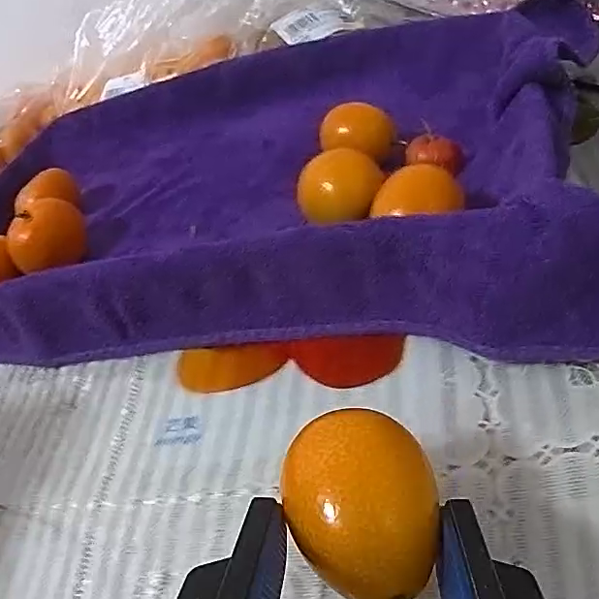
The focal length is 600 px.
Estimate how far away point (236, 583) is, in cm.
8.9
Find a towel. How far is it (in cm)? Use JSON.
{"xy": [251, 189], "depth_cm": 27.5}
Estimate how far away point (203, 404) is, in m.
0.20
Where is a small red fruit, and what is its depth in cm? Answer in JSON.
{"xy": [431, 149], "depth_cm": 22.5}
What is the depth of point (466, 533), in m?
0.10
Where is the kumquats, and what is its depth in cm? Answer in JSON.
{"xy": [349, 179], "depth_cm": 20.8}
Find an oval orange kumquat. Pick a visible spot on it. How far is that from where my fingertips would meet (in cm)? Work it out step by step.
Where the fingertips would meet: at (365, 528), depth ≈ 12.9 cm
Oval orange kumquat: at (361, 508), depth ≈ 10.9 cm
Forward = object depth − fingertip depth = 10.9 − 12.9 = -2.0 cm
Right of the fingertips ≈ -0.1 cm
Down from the fingertips ≈ -1.0 cm
Total distance = √(forward² + right² + down²) = √((-2.0)² + (-0.1)² + (-1.0)²) = 2.2 cm
